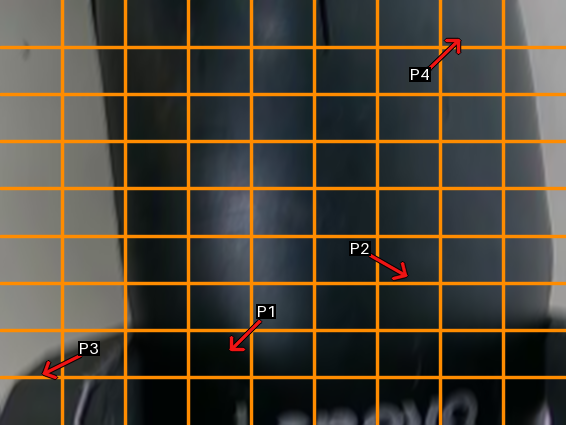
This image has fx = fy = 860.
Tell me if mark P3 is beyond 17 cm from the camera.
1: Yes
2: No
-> 2
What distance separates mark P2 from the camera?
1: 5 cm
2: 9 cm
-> 2
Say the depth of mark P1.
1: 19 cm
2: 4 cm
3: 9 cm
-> 3
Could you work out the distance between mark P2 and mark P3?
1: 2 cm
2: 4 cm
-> 2
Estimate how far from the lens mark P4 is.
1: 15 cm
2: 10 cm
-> 2
